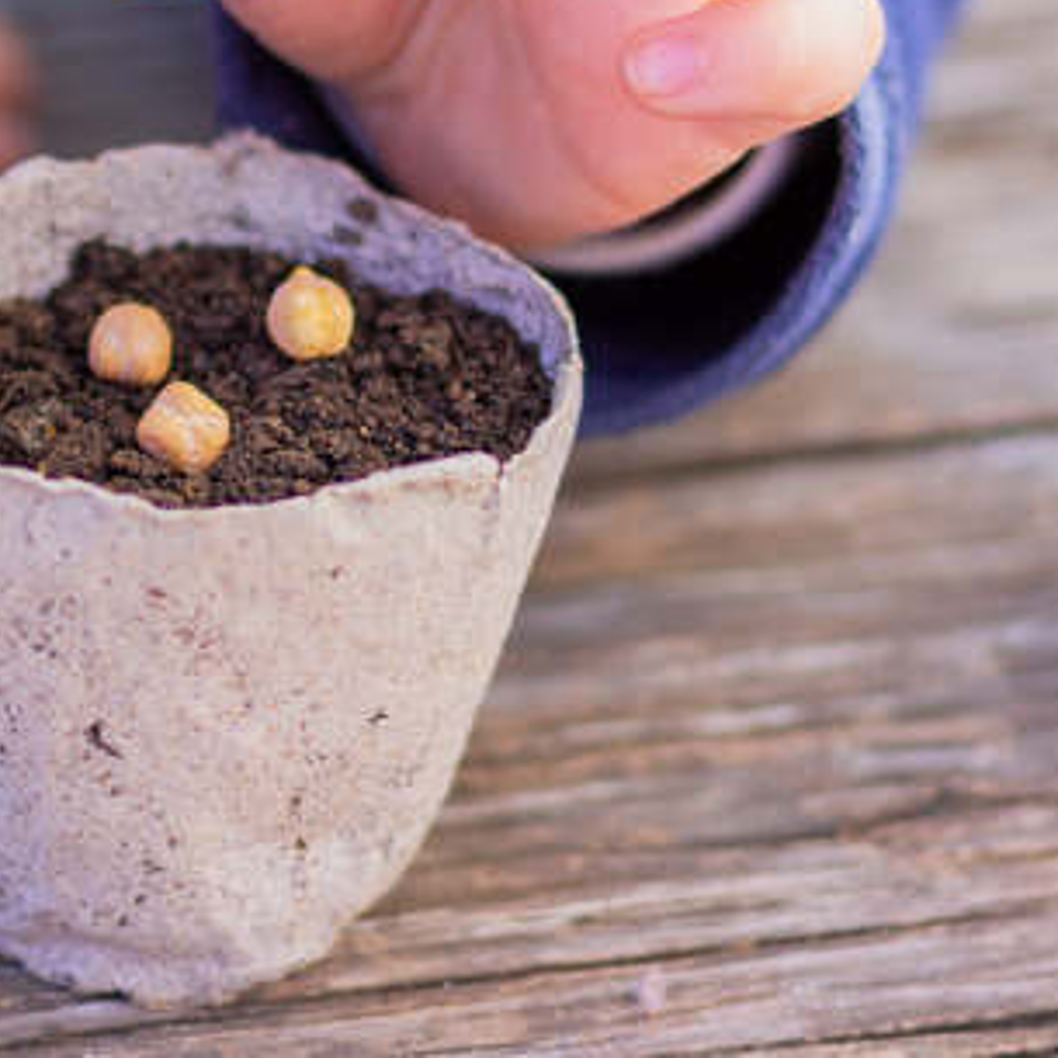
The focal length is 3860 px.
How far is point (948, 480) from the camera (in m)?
0.440
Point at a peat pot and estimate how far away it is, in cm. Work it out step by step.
Location: (195, 629)
Edge pixels: (161, 1004), (244, 137)
Size in pixels = √((244 − 161)² + (1004 − 137)²) = 871 px
Physical size ≈ 8.0 cm
Distance = focal length × physical size ÷ size in pixels = 3860 × 8.0 ÷ 871 = 35.5 cm
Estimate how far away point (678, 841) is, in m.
0.385
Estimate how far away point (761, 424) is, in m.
0.455
